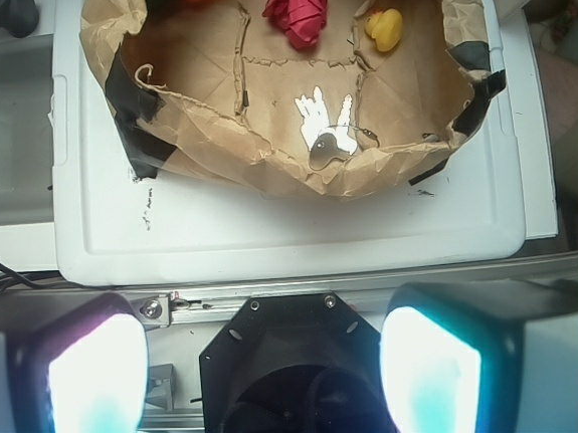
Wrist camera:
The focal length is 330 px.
Pushing it toward the image centre, which direction does the yellow duck at [383, 26] go: right or left?
[A] right
[B] left
[B]
Relative to the yellow duck at [383, 26], is the camera's pointing error a rightward one?
[A] no
[B] yes
[A]
